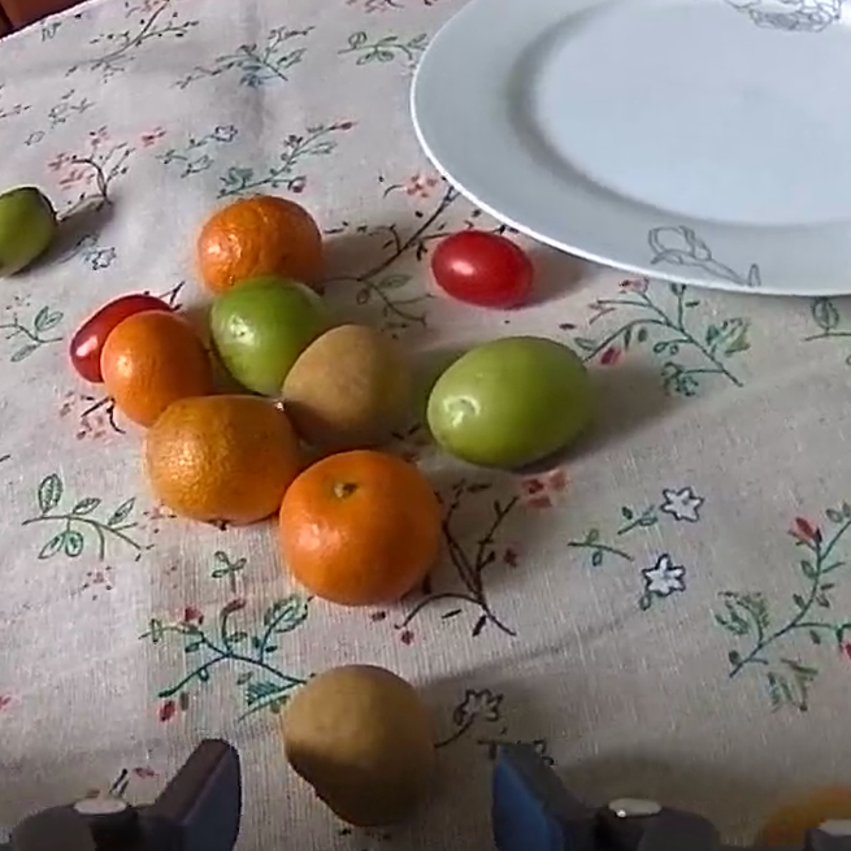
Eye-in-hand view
A gripper closing on the brown kiwi-like fruit needs an opening of about 3.0 centimetres.
The brown kiwi-like fruit at column 360, row 743 lies at a distance from the empty white plate at column 741, row 107 of about 22.7 centimetres.
Between the empty white plate and the brown kiwi-like fruit, the one that lies farther from the camera is the empty white plate.
